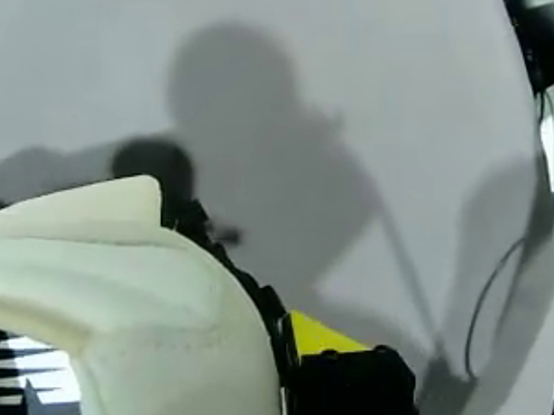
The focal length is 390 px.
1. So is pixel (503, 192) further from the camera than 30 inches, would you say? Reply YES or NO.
NO
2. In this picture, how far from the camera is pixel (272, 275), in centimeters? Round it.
37
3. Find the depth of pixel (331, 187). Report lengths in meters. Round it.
0.35
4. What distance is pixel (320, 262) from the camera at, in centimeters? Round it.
37
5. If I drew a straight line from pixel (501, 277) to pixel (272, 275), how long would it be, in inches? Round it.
11
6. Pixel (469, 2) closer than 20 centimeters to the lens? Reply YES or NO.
NO
